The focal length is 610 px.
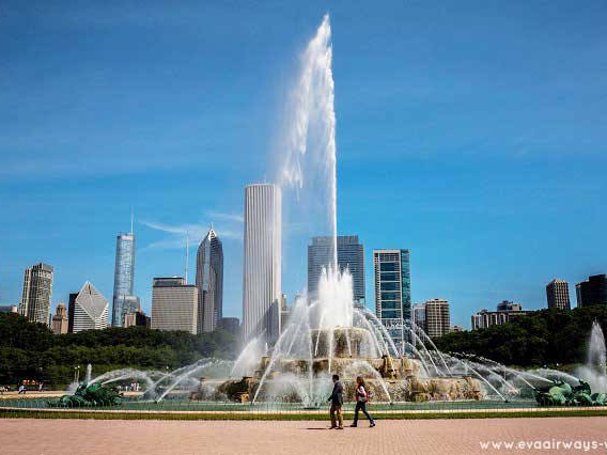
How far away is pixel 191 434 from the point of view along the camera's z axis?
16887 mm

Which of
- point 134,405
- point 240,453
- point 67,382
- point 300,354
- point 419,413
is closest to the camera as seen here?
point 240,453

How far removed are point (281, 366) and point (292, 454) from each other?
2153 centimetres

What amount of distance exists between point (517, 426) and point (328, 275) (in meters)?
29.4

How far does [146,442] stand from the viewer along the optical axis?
15060 mm

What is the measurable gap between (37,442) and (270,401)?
1707 cm

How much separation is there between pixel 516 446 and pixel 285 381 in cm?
1921

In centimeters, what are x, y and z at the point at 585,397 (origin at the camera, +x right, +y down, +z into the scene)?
(1196, 724, 2569)

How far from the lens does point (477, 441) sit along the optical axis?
14533 mm

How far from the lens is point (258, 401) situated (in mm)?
31389

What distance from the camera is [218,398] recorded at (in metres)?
33.8

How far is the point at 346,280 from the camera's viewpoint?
47591 mm

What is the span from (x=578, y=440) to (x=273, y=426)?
873 centimetres

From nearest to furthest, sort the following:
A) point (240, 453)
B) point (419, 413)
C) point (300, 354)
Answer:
point (240, 453), point (419, 413), point (300, 354)

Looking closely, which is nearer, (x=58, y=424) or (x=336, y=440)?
(x=336, y=440)

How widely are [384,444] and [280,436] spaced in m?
3.14

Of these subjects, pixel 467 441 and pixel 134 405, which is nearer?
pixel 467 441

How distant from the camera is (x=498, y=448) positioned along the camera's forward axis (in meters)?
13.5

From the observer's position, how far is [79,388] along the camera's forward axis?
28951 mm

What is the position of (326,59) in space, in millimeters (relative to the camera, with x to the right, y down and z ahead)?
(1752, -12774, 46348)

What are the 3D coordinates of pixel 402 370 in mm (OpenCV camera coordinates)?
(5607, 8089, 34505)

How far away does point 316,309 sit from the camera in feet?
175
